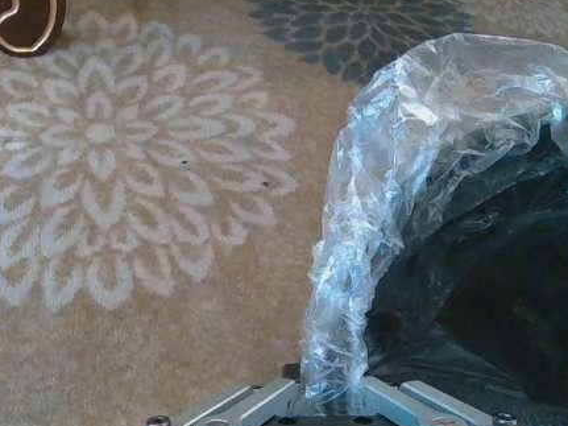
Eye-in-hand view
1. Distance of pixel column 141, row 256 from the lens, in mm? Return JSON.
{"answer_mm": 509}
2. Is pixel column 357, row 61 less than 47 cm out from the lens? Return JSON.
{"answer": false}
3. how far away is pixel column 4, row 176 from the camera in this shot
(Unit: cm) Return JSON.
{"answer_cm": 54.0}
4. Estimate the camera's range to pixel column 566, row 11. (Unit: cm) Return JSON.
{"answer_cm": 96.3}
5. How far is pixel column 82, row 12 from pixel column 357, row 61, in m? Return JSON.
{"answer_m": 0.385}
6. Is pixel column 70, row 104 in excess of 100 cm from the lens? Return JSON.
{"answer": false}
